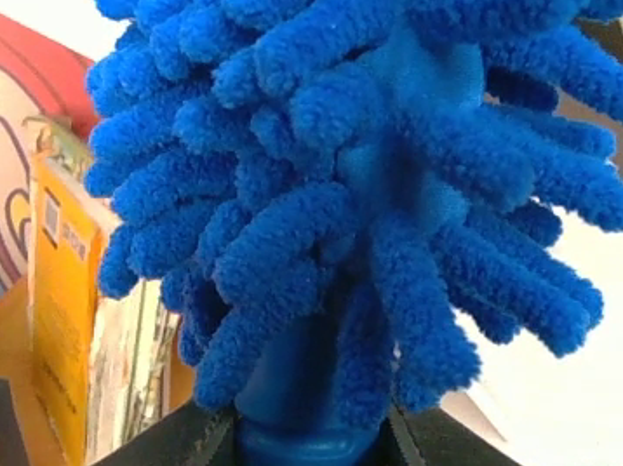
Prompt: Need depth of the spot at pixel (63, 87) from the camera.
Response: It's 60.7 cm away.

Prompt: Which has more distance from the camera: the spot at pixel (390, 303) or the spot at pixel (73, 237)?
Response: The spot at pixel (73, 237) is the farther one.

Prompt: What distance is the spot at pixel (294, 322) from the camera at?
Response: About 9.3 cm.

